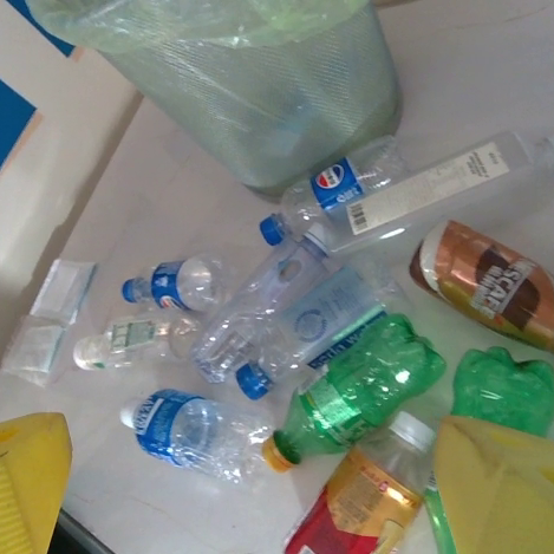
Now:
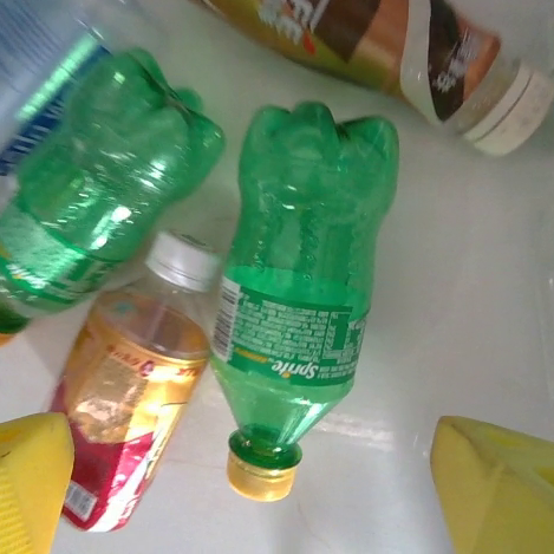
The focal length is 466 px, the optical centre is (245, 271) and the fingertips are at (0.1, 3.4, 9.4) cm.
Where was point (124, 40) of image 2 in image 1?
[394, 309]
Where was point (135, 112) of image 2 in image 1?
[398, 342]
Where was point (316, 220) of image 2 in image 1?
[501, 411]
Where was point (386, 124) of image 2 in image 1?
[547, 365]
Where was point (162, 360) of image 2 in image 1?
[393, 484]
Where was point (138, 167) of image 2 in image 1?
[396, 369]
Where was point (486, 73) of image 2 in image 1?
out of view
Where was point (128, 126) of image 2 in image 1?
[394, 348]
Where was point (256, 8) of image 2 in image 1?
[469, 301]
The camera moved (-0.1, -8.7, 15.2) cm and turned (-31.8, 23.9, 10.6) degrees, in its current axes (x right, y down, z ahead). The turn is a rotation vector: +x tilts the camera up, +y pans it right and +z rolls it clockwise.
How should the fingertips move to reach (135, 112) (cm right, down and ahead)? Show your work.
Match in image 1: (398, 342)
Lens distortion: small
Corrected for the turn = (398, 342) rotated by (31.8, -23.9, -10.6) degrees = (184, 60)
Disparity in y = 60 - 112 = -52 px
Pixels from centre = 60 - 271 = -211 px
Depth = (focal length * move down - pixels from centre * move ahead) / disparity = (466 * (-8.7) - (-211) * 15.2) / (-52) = (-4054.2 - (-3207.2)) / (-52) = -847 / (-52) = 16.3 cm
Right of the camera = (x - centre x) * depth / focal length = (135 - 245) * 16.3 / 466 = -3.8 cm
Down from the camera = (y - centre y) * depth / focal length = (112 - 271) * 16.3 / 466 = -5.6 cm
Offset = (right, down, depth) - fingertips = (-3.8, -5.6, 16.3) - (0.1, 3.4, 9.4) = (-3.9, -9.0, 6.9) cm
Between the fingers? no
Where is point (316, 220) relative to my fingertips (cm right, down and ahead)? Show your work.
Match in image 1: (501, 411)
Lens distortion: small
Corrected for the turn = (501, 411) rotated by (31.8, -23.9, -10.6) degrees = (279, 115)
Disparity in y = 115 - 220 = -105 px
Pixels from centre = 115 - 271 = -156 px
Depth = (focal length * move down - pixels from centre * move ahead) / disparity = (466 * (-8.7) - (-156) * 15.2) / (-105) = (-4054.2 - (-2371.2)) / (-105) = -1683 / (-105) = 16.0 cm
Right of the camera = (x - centre x) * depth / focal length = (316 - 245) * 16.0 / 466 = 2.4 cm
Down from the camera = (y - centre y) * depth / focal length = (220 - 271) * 16.0 / 466 = -1.8 cm
Offset = (right, down, depth) - fingertips = (2.4, -1.8, 16.0) - (0.1, 3.4, 9.4) = (2.3, -5.2, 6.6) cm
Between the fingers? no
